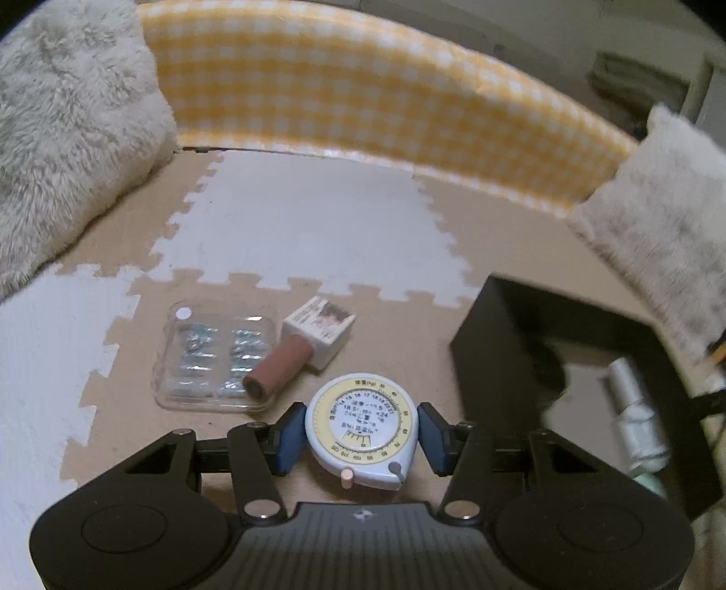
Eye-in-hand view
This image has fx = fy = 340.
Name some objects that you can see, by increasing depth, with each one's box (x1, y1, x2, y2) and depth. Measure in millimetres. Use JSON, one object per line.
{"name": "black box", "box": [451, 276, 723, 520], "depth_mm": 165}
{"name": "brown cylinder", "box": [243, 334, 314, 399], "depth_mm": 172}
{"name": "clear plastic case", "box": [152, 301, 277, 412], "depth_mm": 195}
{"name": "small white box", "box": [280, 296, 355, 371], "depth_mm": 196}
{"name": "black round object", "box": [525, 336, 568, 411], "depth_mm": 209}
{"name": "yellow checkered cloth", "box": [138, 0, 636, 215], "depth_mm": 335}

